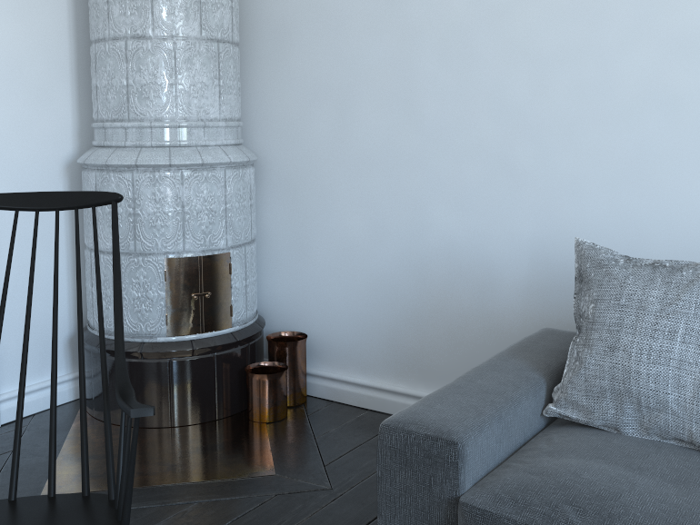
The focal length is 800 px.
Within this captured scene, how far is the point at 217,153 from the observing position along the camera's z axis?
314 centimetres

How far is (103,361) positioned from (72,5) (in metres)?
1.96

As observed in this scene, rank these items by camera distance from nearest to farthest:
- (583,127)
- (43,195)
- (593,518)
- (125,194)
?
(593,518)
(43,195)
(583,127)
(125,194)

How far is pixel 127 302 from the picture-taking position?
3143 mm

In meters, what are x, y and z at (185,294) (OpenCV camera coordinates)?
(-0.64, 0.12, 3.15)

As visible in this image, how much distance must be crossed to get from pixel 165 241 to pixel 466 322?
3.90 ft

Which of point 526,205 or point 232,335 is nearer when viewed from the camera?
point 526,205

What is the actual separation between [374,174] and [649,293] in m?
1.40

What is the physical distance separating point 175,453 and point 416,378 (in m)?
0.96

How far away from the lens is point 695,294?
2.00 meters

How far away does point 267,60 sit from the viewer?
3418 mm

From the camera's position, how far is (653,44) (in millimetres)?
2500

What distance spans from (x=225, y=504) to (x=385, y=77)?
1.65 metres

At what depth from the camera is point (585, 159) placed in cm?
269

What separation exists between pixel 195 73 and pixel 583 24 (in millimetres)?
1459

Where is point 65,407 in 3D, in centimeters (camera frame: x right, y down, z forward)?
(-119, 60, 344)

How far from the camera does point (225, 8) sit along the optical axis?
3.15 metres

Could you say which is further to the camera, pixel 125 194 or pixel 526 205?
pixel 125 194

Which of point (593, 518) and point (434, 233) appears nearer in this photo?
point (593, 518)

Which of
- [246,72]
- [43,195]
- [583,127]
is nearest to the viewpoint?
[43,195]

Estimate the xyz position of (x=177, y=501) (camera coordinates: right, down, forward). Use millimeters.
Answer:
(-537, 744, 2588)

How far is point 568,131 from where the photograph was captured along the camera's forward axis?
2.71 m

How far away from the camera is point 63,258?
134 inches
